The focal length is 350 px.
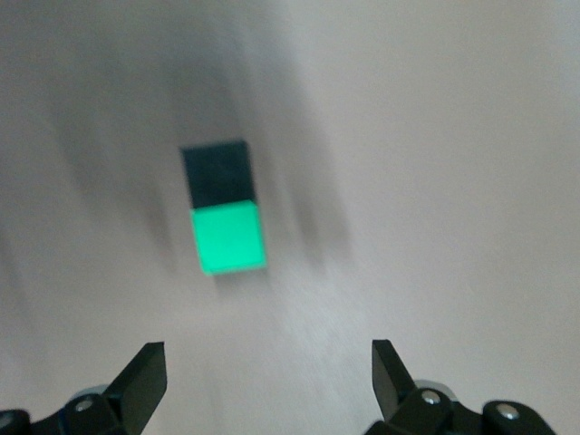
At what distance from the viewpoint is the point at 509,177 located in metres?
0.23

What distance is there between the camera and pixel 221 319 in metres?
0.23

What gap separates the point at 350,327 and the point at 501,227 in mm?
120

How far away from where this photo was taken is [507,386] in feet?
0.80

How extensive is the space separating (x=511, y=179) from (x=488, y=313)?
3.57 inches

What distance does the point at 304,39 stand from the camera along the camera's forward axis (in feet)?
0.69

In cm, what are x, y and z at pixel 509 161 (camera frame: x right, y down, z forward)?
(14.1, -3.7, 22.6)

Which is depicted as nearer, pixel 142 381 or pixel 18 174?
pixel 142 381

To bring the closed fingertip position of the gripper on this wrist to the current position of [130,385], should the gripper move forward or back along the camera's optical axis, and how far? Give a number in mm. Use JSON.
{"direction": "back", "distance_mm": 47}

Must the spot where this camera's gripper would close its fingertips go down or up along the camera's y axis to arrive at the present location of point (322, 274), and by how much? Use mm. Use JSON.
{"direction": "up", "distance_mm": 24}

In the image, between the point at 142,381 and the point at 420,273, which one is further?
the point at 420,273

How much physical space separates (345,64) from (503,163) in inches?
4.73

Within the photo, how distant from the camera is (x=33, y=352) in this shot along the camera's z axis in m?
0.22

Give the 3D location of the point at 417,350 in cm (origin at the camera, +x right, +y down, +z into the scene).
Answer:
(8.5, 8.9, 23.6)

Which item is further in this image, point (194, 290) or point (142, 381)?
point (194, 290)

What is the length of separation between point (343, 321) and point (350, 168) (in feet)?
0.33

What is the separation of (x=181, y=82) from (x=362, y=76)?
0.11 metres

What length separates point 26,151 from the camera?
20.9 centimetres

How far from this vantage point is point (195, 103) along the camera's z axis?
211 millimetres

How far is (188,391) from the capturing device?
9.07 inches

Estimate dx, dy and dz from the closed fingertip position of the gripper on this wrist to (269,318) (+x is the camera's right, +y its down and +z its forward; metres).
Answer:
(-0.004, 0.005, 0.064)

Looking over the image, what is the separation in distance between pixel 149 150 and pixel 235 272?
92 millimetres

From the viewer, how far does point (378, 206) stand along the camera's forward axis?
0.735 feet

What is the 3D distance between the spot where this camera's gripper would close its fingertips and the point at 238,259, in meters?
0.04

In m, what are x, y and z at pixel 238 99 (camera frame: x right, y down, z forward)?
(-0.032, -0.073, 0.212)
